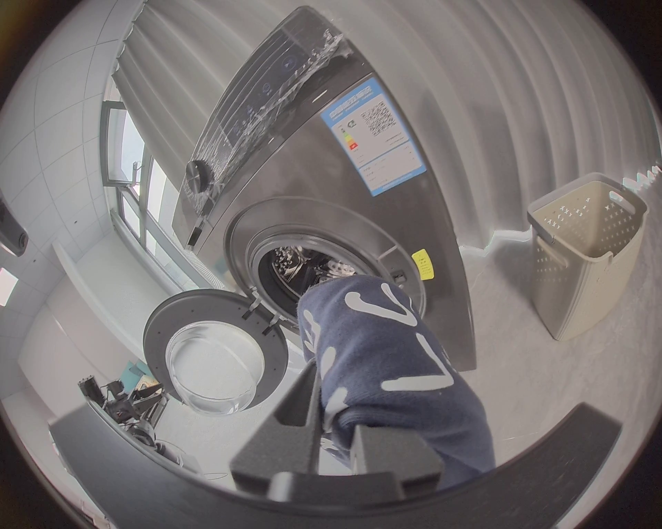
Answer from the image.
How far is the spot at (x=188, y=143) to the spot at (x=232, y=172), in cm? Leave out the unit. 103.3
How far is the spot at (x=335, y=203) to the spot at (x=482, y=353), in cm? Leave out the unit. 63.7
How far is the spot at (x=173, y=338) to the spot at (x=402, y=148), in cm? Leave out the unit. 63.8
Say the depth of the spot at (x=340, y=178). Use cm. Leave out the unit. 19.9
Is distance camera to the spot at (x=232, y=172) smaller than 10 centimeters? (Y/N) N
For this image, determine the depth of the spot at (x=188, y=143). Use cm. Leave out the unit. 74.3
